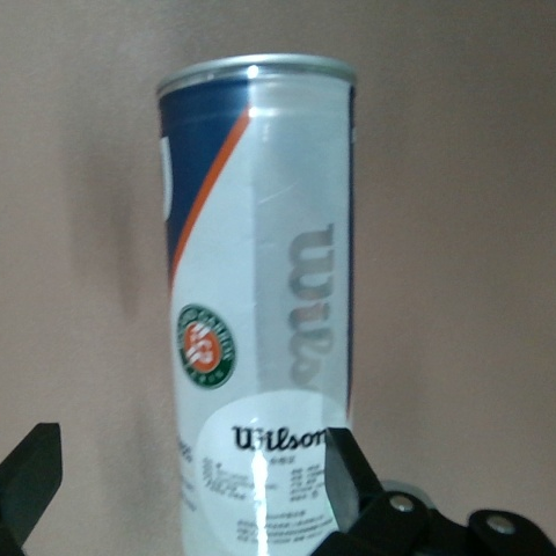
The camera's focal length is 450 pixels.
<question>Vertical offset of the can @ (x=254, y=349) w.r.t. gripper axis, tool frame. Tell me briefly.</question>
<answer>Roughly 4.1cm up.</answer>
<question>Please tell me the depth of the can @ (x=254, y=349) as seen from the camera. Answer in a sentence.</question>
<answer>I'd estimate 15.2cm.</answer>
<question>Side of the can @ (x=254, y=349) with respect to the end effector: left or right? Tell me briefly.</question>
<answer>The can @ (x=254, y=349)? right.</answer>
